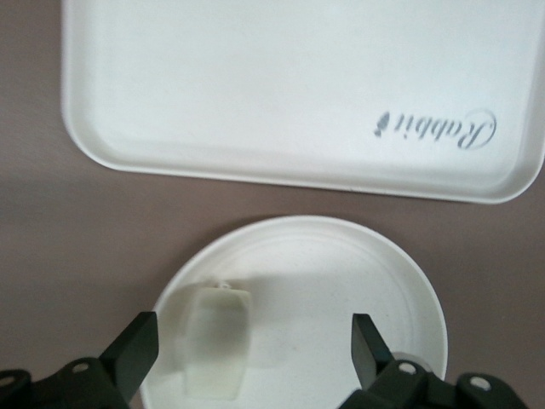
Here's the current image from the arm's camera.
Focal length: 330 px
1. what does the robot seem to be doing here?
probably picking up or placing something on a plate
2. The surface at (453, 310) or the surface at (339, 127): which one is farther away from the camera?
The surface at (453, 310)
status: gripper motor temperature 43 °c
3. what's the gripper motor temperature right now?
43 °c
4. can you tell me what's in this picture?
a black gripper is over a round white plate with a pale, translucent rectangular item on it, and a white tray with "Rabbit" written on it sits nearby on a brownish surface.
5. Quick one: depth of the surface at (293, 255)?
About 22.0 centimetres
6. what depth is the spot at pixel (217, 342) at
About 21.1 centimetres
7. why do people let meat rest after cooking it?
resting helps the meat hold on to its juices when you cut it.
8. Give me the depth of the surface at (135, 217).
About 21.0 centimetres
